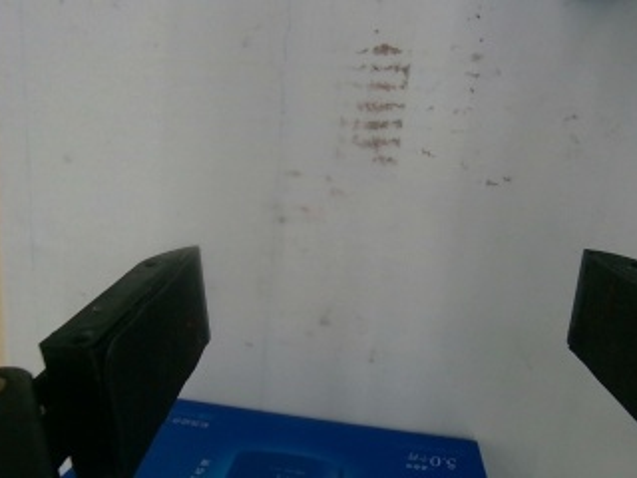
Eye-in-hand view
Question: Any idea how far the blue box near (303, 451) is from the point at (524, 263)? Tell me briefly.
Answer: Straight line: 0.189 metres.

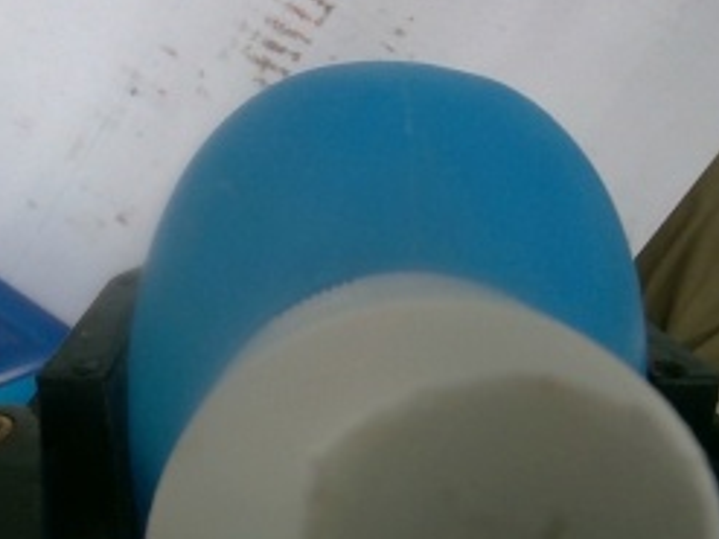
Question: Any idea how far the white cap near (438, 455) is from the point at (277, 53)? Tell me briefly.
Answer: Straight line: 0.338 metres.

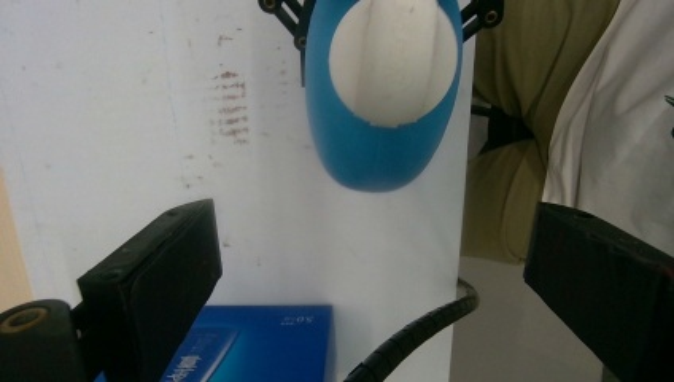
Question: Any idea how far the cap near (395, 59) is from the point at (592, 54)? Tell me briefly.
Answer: Straight line: 0.441 metres.

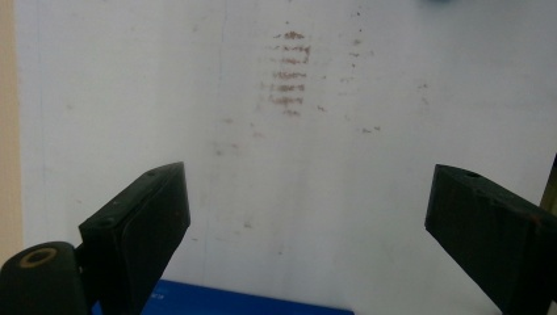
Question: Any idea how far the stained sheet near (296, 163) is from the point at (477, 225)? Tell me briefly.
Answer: Straight line: 0.199 metres.

